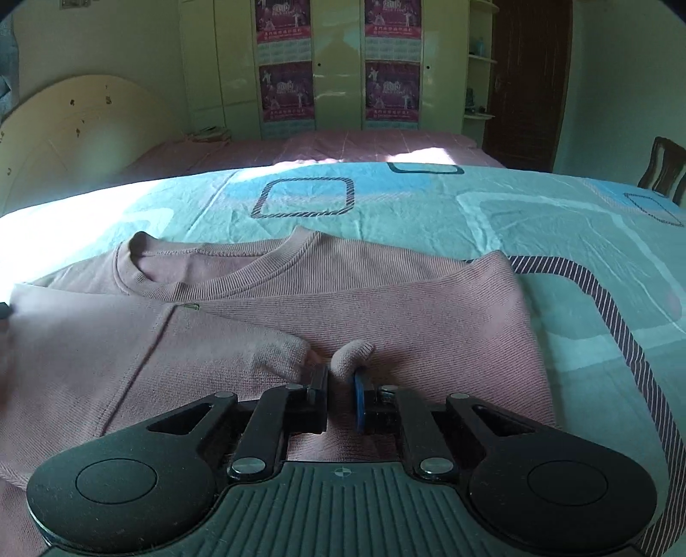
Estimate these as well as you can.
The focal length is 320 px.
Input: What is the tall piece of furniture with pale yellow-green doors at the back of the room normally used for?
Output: Storing clothes and belongings
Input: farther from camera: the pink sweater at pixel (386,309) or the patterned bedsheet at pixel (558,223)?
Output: patterned bedsheet
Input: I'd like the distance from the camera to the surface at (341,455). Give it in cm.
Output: 11.5
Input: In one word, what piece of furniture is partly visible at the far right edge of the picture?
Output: Chair
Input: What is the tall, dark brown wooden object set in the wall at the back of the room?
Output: A door
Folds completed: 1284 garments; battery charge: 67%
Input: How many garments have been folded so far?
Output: 1284 garments
